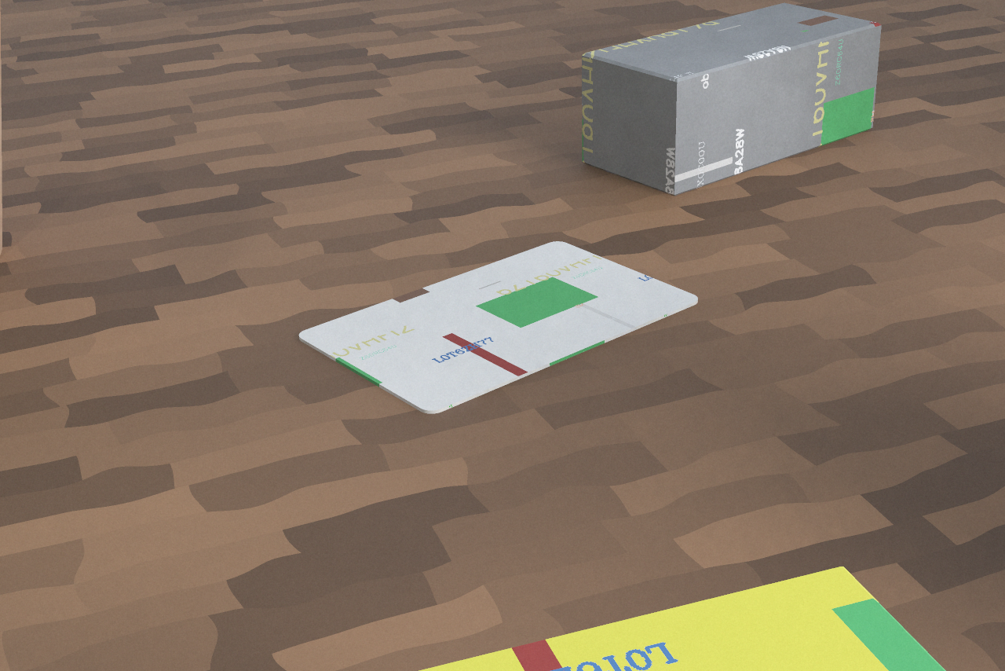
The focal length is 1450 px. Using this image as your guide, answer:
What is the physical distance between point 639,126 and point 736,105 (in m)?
0.030

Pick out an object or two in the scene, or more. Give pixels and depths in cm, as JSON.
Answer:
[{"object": "card", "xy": [494, 324], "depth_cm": 35.1}]

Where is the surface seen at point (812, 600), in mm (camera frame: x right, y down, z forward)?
(33, 28, 152)

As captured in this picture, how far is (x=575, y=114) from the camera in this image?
50.3 centimetres

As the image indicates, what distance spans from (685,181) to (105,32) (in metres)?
0.314

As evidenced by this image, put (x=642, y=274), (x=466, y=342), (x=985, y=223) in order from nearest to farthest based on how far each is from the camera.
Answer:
(x=466, y=342) → (x=642, y=274) → (x=985, y=223)

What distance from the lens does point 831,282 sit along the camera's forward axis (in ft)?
1.212

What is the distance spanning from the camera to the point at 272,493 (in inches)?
11.29

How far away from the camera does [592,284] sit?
370 mm

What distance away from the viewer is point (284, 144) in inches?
18.99

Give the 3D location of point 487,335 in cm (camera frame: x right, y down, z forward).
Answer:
(-0.3, 0.0, 34.6)

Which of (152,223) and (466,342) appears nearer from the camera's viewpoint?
(466,342)

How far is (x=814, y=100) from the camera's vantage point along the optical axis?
1.489ft

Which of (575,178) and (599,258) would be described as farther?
(575,178)

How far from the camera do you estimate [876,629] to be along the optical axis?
147mm

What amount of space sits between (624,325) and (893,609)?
0.118 m

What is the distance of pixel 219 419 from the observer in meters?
0.314
